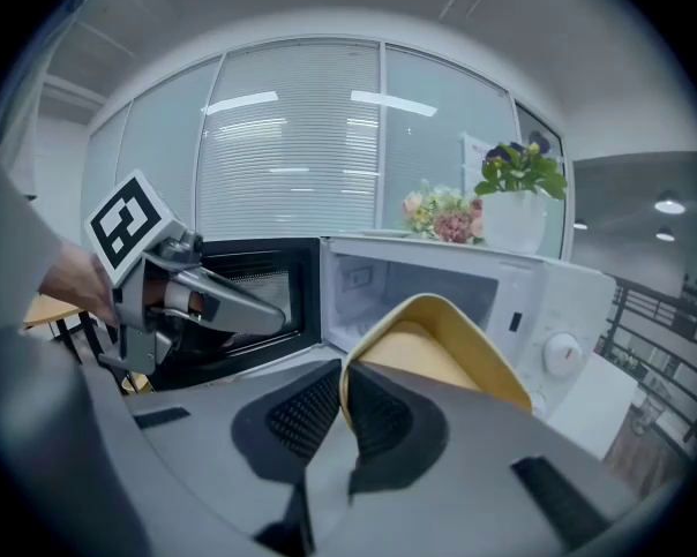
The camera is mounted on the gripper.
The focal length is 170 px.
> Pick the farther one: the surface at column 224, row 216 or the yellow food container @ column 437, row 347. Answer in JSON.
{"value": "surface at column 224, row 216"}
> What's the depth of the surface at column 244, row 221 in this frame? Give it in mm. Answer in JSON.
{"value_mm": 850}
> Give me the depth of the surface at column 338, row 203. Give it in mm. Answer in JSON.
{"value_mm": 856}
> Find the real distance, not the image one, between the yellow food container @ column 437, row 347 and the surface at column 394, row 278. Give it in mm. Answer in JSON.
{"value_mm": 408}
